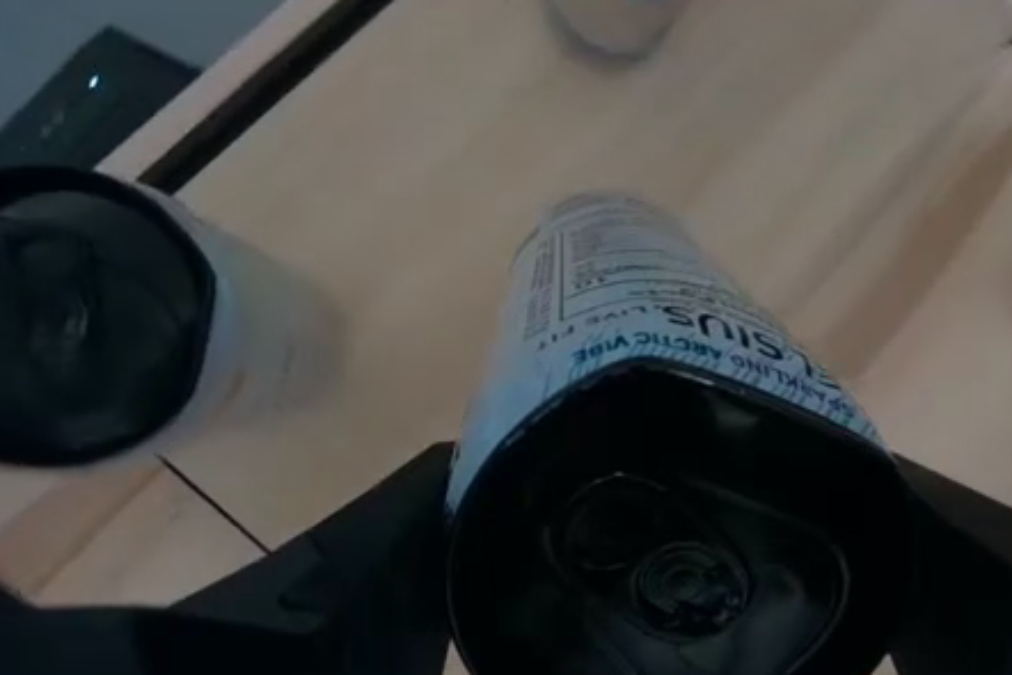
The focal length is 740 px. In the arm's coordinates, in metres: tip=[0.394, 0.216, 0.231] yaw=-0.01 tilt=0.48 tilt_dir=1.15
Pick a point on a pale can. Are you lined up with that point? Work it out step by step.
Pale can: at (662, 376)
Where the gripper would land: (680, 489)
Gap right in the picture ≈ -0.011 m
Gap up in the picture ≈ 0.015 m
Picture right, in the arm's axes = (cos(yaw), sin(yaw)) = (cos(-0.01), sin(-0.01)) = (1.000, -0.010)
Picture up, in the arm's axes = (-sin(yaw), cos(yaw)) = (0.010, 1.000)
Move = gap right × picture right + gap up × picture up = -0.011 × (1.000, -0.010) + 0.015 × (0.010, 1.000) = (-0.011, 0.015) m
Target = tip + move = (0.394, 0.216) + (-0.011, 0.015) = (0.383, 0.231) m
Distance to move = √((-0.011)² + 0.015²) = 0.019 m
Lined up (within 0.02 m)? 0.019 < 0.02, so yes
